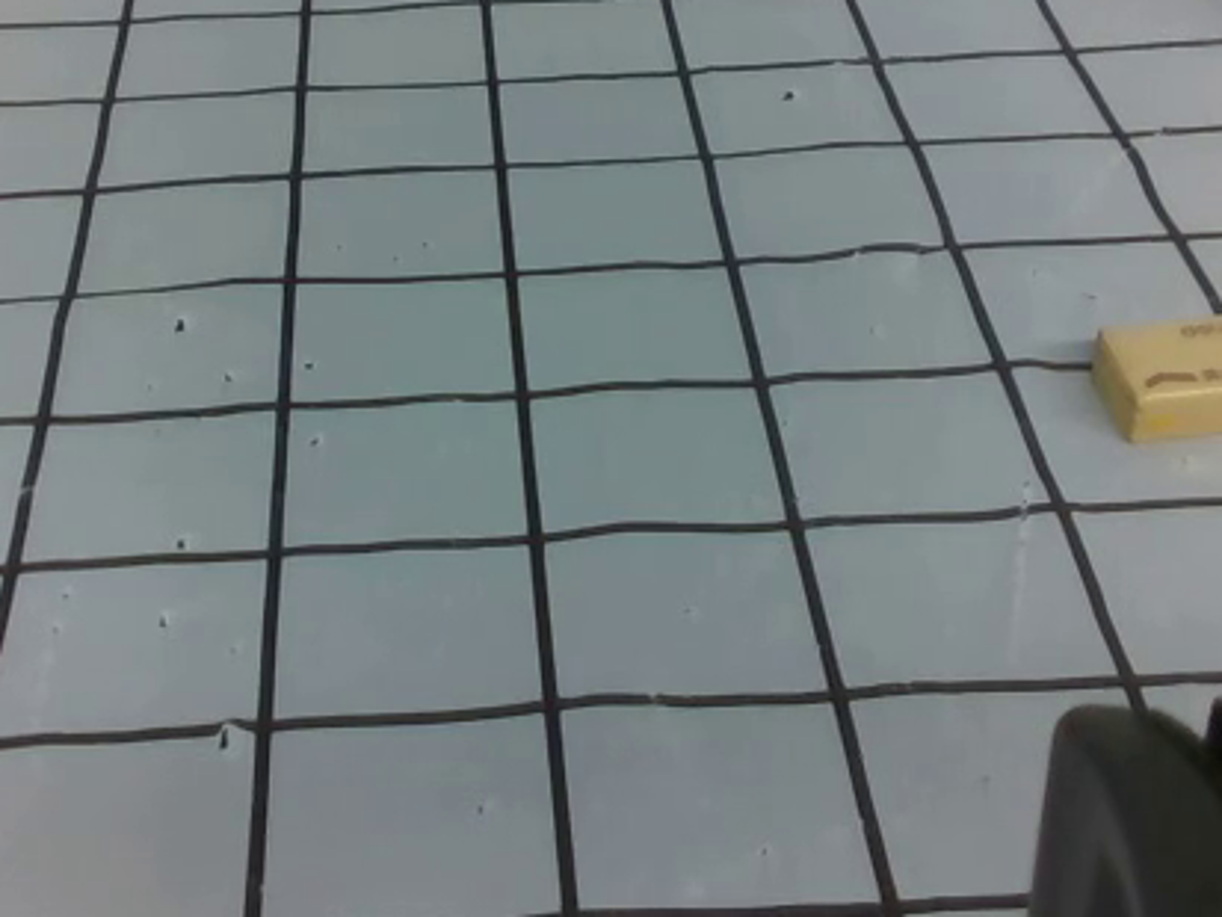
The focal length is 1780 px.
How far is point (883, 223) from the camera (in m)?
0.401
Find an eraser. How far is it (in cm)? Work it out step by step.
Position in the image: (1214, 374)
Edges: (1192, 322), (1204, 434)
Apparent size = sqrt((1204 - 1192)^2 + (434 - 322)^2) = 113 px
Physical size ≈ 2.2 cm
Distance from the camera = focal length * physical size / apparent size = 1780 * 2.2 / 113 = 34.7 cm
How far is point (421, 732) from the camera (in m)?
0.300
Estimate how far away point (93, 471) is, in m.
0.350
